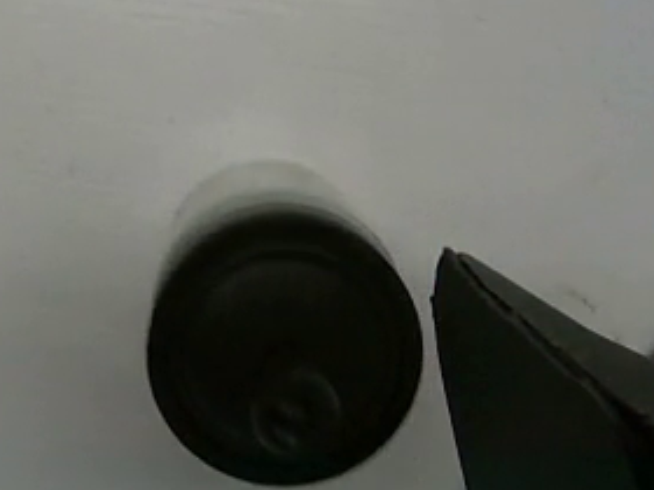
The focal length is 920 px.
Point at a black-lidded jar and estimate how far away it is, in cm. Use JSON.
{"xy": [283, 346], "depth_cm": 19.6}
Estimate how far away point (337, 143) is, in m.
0.30
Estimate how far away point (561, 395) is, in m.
0.09
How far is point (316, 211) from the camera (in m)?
0.21
